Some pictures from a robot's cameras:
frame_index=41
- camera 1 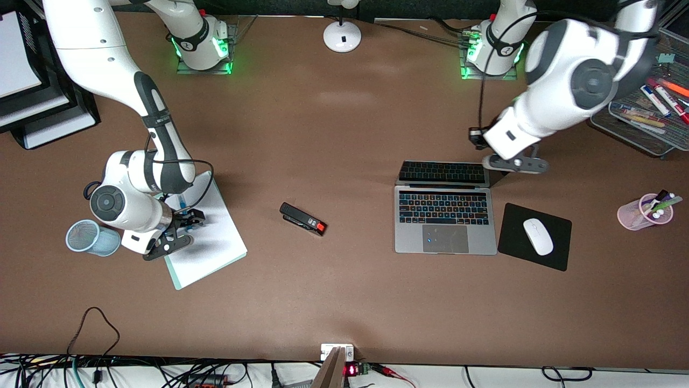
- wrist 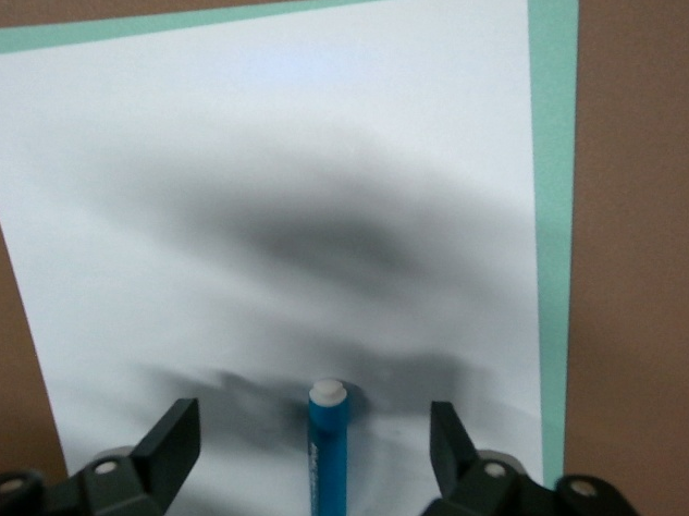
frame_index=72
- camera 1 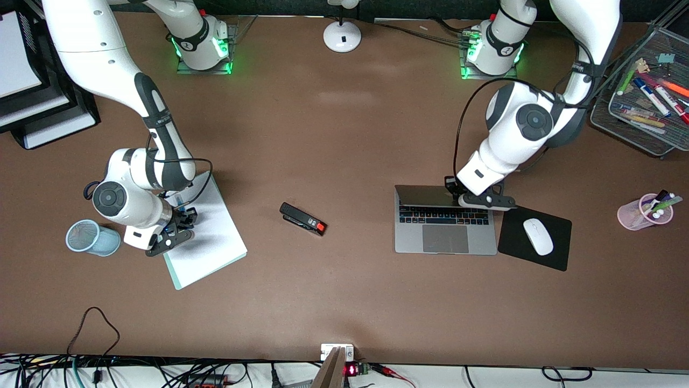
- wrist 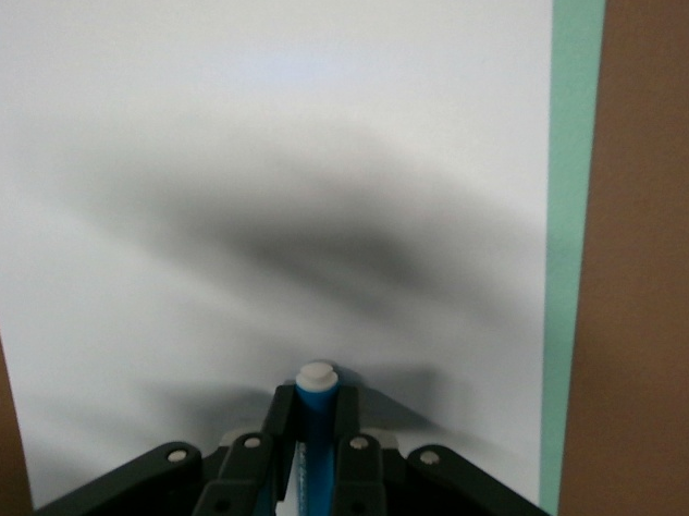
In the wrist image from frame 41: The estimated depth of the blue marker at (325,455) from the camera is 170 millimetres.
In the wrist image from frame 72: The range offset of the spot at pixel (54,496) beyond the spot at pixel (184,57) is 33 millimetres.
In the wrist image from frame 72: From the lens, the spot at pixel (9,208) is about 155 millimetres away.
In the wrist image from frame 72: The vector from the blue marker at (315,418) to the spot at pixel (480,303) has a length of 74 millimetres.
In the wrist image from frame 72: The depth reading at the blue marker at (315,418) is 152 millimetres.
